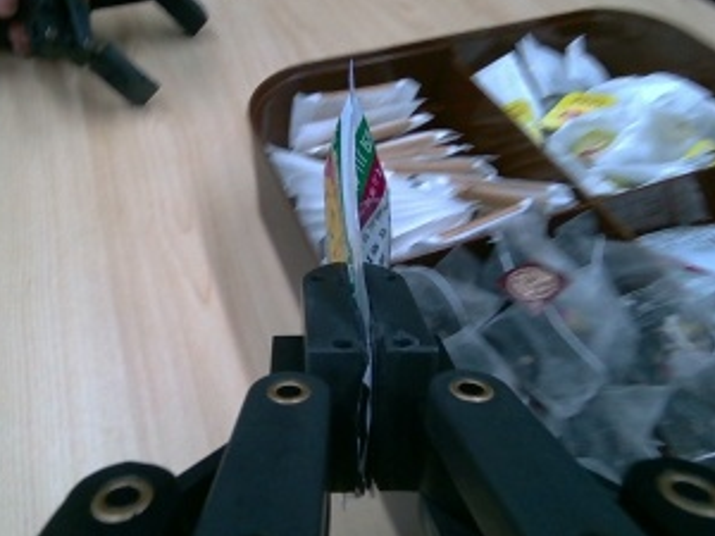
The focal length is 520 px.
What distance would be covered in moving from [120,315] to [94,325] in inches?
0.49

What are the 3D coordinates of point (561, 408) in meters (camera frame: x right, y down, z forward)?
(0.064, 0.044, 0.170)

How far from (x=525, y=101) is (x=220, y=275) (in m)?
0.187

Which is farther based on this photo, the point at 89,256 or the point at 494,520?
the point at 89,256

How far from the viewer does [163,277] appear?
251 mm

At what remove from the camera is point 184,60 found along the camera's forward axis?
0.370 metres

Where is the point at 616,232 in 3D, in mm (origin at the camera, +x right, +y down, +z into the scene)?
(105, -15, 222)

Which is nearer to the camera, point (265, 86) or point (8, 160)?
point (265, 86)

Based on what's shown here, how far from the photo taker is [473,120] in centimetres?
28.7

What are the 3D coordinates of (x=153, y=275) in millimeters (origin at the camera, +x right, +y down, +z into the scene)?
(-102, 4, 251)

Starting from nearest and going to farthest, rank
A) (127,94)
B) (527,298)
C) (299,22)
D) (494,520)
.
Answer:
(494,520) < (527,298) < (127,94) < (299,22)

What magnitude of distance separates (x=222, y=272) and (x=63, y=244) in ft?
0.289

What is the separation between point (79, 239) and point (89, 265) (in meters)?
0.020

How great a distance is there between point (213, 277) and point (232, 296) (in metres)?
0.016

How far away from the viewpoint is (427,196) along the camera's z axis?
0.727ft

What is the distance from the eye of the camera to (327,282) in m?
0.104

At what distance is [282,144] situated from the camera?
0.266 meters

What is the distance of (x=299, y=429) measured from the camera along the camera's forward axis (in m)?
0.062

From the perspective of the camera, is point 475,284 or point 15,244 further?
point 15,244

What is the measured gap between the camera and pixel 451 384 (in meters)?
0.073

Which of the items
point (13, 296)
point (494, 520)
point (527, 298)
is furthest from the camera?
point (13, 296)

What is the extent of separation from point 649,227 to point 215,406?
22.2cm

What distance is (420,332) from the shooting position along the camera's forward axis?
3.28 inches
